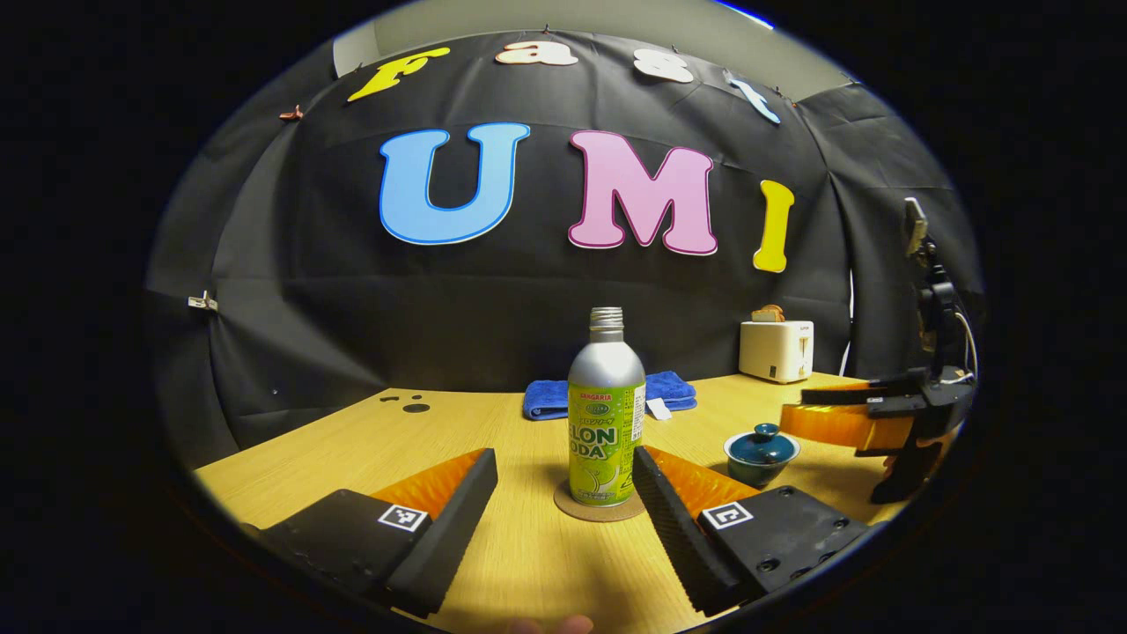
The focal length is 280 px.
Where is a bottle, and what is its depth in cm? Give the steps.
Pixel: (608, 375)
Endpoints: (568, 407), (644, 407)
Apparent span = 644 − 568 = 76 px
True span ≈ 5.6 cm
Distance from the camera = focal length × true span / apparent span = 280 × 5.6 / 76 = 20.6 cm
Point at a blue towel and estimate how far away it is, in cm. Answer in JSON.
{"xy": [546, 394], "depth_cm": 46.8}
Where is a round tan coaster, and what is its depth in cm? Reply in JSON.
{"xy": [631, 507], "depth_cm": 18.6}
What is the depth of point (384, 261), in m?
0.45
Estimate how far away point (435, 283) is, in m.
0.48
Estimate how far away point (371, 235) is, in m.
0.43
